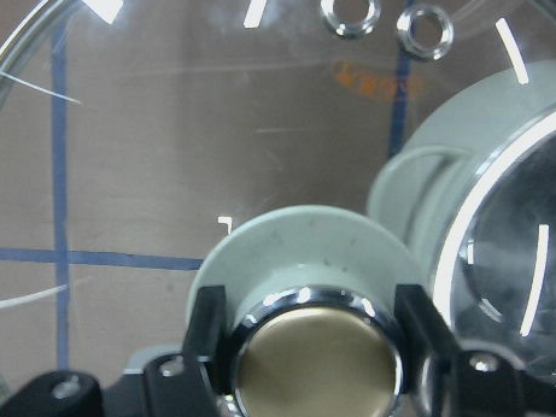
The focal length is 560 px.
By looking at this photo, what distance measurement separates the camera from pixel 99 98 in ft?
1.277

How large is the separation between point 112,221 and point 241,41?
16.1 centimetres

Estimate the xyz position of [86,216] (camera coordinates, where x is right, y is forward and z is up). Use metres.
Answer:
(-0.140, 0.413, -0.006)

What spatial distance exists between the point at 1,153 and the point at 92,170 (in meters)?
0.064

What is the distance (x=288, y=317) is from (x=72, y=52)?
309 mm

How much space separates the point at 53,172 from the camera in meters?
0.403

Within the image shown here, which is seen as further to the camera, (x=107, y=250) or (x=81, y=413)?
(x=107, y=250)

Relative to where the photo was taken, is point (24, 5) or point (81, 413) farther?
point (24, 5)

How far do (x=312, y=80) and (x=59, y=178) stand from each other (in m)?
0.195

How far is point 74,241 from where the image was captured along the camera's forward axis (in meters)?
0.417

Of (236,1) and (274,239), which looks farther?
(236,1)

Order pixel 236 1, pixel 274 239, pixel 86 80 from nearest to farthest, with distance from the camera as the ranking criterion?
1. pixel 274 239
2. pixel 236 1
3. pixel 86 80

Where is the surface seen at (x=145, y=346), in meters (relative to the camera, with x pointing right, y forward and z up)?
(-0.103, 0.442, -0.107)

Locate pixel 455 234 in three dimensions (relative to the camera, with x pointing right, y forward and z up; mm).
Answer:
(80, 257, -12)

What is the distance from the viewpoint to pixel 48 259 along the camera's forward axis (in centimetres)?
42.0

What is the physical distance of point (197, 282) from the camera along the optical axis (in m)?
0.154

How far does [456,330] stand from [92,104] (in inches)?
10.94

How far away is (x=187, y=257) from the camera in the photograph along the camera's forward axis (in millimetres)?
424

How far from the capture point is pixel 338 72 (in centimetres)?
38.7

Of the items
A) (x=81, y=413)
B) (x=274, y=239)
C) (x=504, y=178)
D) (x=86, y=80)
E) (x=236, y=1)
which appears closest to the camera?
(x=81, y=413)

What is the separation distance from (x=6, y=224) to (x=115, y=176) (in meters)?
0.088

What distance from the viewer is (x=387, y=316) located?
13.4 cm

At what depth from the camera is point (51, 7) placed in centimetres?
17.2
